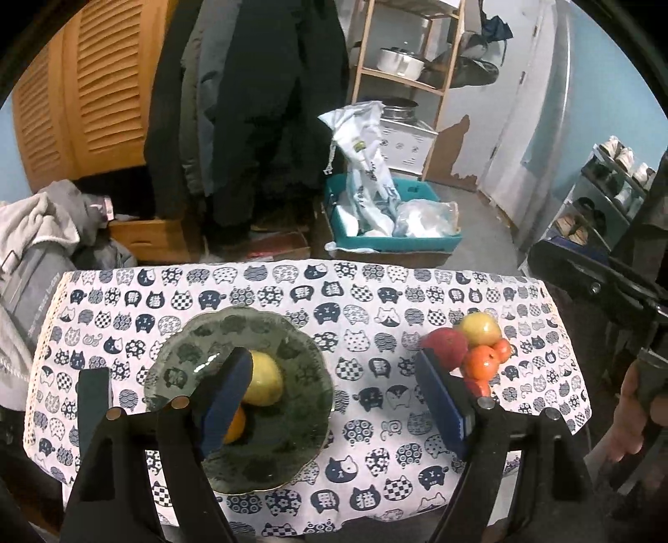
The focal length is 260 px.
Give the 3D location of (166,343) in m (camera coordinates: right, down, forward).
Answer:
(-0.246, 0.092, 0.315)

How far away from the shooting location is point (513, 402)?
1.113ft

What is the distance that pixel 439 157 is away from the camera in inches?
60.70

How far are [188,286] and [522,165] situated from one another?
79.19 inches

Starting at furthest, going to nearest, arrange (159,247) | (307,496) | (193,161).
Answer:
(159,247)
(193,161)
(307,496)

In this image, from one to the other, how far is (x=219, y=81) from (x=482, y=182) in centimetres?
198.0

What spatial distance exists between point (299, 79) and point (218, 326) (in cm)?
51.8

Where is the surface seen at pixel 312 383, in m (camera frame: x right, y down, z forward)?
(-0.026, 0.131, 0.313)

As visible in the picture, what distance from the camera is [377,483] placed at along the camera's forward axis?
23.1 cm

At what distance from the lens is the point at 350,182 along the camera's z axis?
0.577 m

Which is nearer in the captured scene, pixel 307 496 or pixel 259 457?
pixel 307 496

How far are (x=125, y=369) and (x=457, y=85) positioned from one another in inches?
46.12

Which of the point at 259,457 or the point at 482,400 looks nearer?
the point at 482,400

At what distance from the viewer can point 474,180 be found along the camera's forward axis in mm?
1683

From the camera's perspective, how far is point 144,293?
359 millimetres

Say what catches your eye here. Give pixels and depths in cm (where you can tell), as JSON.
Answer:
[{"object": "cat-print tablecloth", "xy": [359, 293], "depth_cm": 42.5}, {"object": "red apple", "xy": [445, 345], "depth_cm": 34.0}, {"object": "yellow-red apple", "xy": [480, 328], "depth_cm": 37.9}, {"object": "orange", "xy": [234, 426]}, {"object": "dark green glass bowl", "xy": [292, 418]}, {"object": "yellow apple", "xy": [262, 378], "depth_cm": 27.1}]

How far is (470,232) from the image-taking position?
1.341m

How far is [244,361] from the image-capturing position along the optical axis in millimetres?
103
